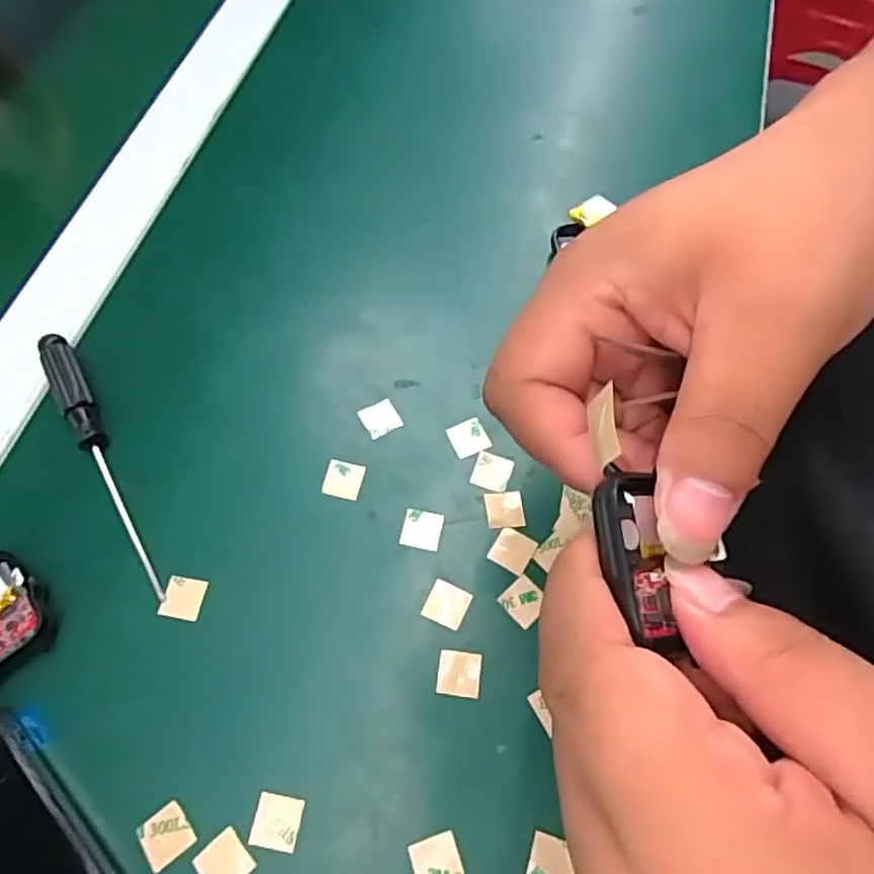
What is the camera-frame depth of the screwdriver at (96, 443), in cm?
26.9
